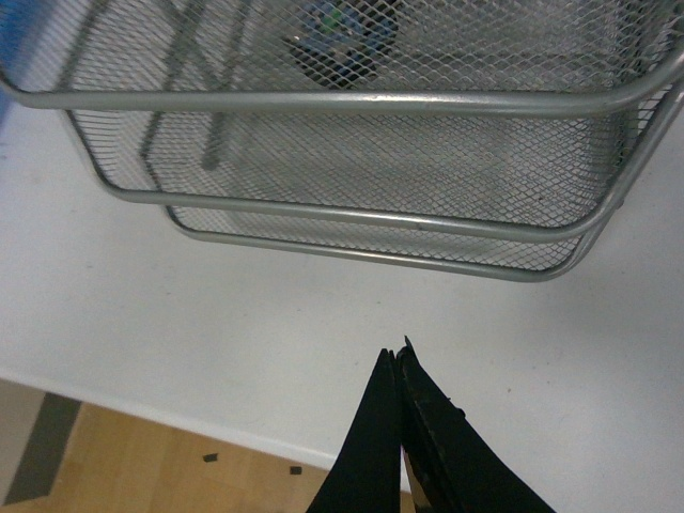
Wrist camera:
Looking through the camera, the rack @ column 320, row 100 is about 5 inches away.
From the lens, the point at column 564, row 444 is about 8 inches away.
From the viewpoint of this photo, the point at column 491, row 323 is 9 inches away.
In this image, the depth of the point at column 604, row 337 is roughly 9 inches.
Of the point at column 616, row 338 and the point at column 181, row 423, the one farther from the camera is the point at column 181, row 423.
